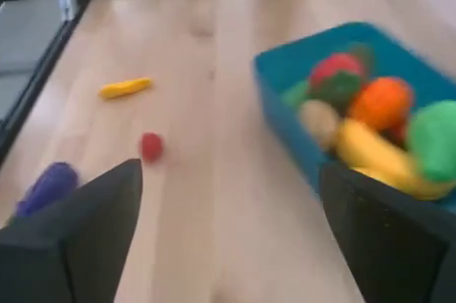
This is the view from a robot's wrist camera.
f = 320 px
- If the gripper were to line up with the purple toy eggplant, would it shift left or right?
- left
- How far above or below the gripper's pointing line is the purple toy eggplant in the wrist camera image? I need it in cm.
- 9.9 cm down
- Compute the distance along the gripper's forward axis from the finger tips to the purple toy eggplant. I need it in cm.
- roughly 16.1 cm
